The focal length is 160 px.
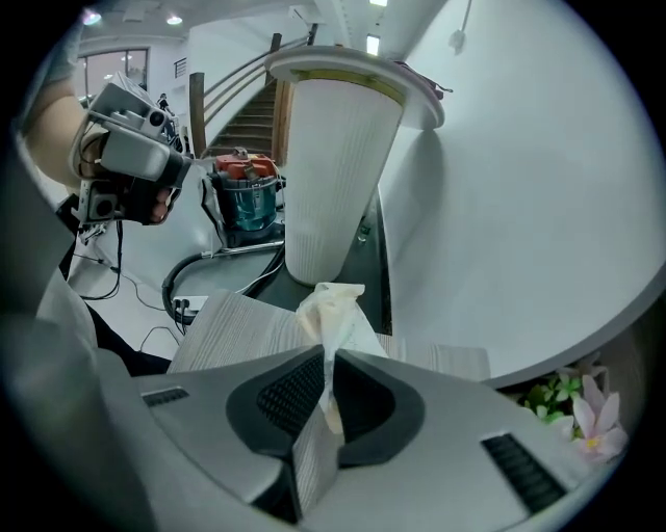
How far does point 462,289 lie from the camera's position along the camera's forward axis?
0.957 ft

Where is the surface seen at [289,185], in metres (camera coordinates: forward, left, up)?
(0.415, 0.124, 0.225)

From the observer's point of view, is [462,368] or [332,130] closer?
[462,368]

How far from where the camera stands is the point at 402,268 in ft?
2.042

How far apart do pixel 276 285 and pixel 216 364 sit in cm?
54.5

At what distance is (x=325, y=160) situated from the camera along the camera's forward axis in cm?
32.6

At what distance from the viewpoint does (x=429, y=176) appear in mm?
545

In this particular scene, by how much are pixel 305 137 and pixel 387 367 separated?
0.424 metres

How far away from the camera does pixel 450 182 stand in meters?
0.404

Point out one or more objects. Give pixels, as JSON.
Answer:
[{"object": "pack", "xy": [331, 309]}]

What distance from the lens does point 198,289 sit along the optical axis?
1.794 ft

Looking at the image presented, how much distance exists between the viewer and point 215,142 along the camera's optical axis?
148.9 centimetres

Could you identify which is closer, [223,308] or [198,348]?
[198,348]

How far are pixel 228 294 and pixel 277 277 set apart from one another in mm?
510

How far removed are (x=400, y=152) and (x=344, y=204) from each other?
1064 millimetres

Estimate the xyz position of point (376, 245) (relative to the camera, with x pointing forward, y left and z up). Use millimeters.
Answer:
(927, -265, 106)

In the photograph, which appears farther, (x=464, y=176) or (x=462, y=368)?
(x=464, y=176)

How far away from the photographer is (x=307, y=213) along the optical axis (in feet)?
1.453
